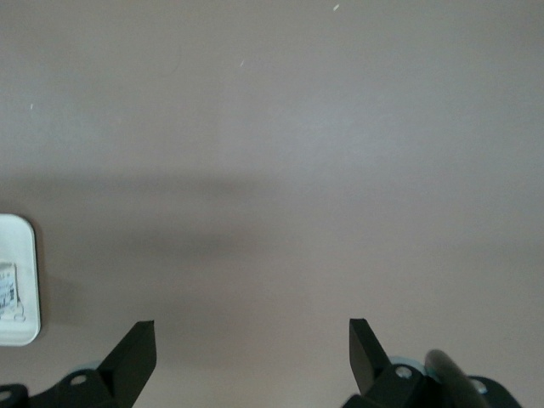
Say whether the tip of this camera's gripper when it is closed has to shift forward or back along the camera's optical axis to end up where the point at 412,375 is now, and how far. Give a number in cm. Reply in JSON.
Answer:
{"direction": "back", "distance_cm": 6.2}

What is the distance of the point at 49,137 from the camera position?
0.51m

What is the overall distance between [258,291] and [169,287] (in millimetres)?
147

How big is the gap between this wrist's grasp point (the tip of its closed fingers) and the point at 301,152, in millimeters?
368

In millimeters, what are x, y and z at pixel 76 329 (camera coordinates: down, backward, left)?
(210, -552, 334)

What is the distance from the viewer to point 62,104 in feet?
1.63

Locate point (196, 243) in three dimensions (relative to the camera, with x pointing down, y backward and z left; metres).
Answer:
(0.061, -0.525, 0.123)

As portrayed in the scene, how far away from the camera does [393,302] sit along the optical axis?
53.4cm

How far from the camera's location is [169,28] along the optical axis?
1.565ft

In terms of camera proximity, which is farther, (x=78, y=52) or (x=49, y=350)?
(x=49, y=350)

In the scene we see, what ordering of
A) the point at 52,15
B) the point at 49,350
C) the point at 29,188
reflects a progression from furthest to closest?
the point at 49,350, the point at 29,188, the point at 52,15

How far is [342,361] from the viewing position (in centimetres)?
55.2

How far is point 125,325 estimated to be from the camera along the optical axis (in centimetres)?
54.9

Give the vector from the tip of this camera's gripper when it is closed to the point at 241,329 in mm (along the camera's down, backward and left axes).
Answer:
(147, -383, 43)

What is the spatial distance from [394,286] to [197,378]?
36.9 centimetres

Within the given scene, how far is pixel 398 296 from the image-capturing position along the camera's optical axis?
20.95 inches

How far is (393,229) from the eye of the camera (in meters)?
0.52

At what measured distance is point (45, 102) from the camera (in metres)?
0.50

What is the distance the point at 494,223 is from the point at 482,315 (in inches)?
6.11

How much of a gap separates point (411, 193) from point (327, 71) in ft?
0.73

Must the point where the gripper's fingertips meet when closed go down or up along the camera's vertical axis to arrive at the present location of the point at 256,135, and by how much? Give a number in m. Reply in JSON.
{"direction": "up", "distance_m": 0.165}

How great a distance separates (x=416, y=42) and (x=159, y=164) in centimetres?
42.2

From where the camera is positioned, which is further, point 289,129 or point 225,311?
point 225,311

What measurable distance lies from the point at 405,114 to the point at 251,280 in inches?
13.75

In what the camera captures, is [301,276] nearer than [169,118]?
No

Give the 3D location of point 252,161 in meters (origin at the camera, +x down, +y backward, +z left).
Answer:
(-0.068, -0.504, 0.032)

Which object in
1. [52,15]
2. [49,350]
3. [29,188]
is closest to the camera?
[52,15]
